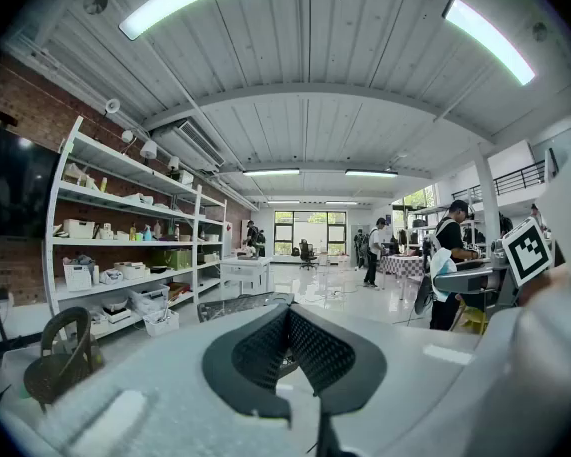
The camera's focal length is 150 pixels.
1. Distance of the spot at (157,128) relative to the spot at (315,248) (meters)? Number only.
5.338
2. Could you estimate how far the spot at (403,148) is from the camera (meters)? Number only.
2.292
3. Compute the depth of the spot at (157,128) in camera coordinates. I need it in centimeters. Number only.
165.0
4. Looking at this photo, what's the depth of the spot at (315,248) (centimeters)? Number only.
538.8
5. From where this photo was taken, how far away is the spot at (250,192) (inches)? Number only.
203.5
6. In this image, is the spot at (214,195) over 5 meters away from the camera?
no
